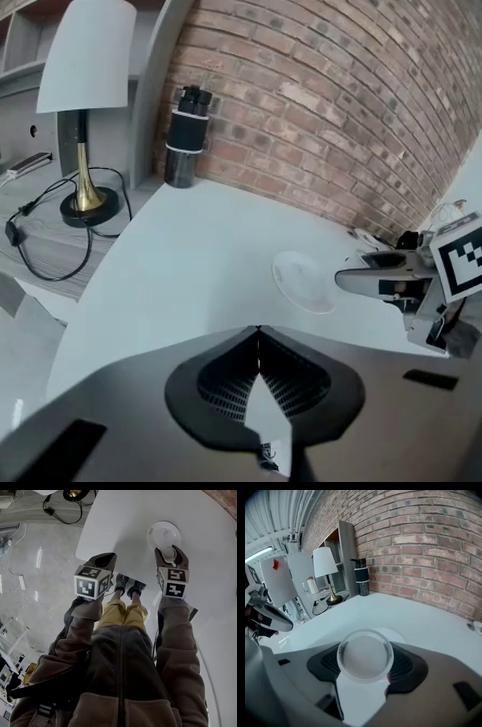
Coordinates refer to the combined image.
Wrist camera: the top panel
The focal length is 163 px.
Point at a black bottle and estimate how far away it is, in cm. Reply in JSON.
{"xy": [183, 137], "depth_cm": 31.2}
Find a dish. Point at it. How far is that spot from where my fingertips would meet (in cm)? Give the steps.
Where the fingertips would meet: pixel (268, 324), depth ≈ 11.0 cm
Dish: pixel (304, 283), depth ≈ 30.4 cm
Forward = object depth - fingertip depth = 30.4 - 11.0 = 19.4 cm
Right of the fingertips ≈ 8.2 cm
Down from the fingertips ≈ 1.2 cm
Total distance = sqrt(forward^2 + right^2 + down^2) = sqrt(19.4^2 + 8.2^2 + 1.2^2) = 21.1 cm
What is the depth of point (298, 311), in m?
0.255
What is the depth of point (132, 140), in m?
0.280
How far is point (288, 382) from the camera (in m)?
0.069
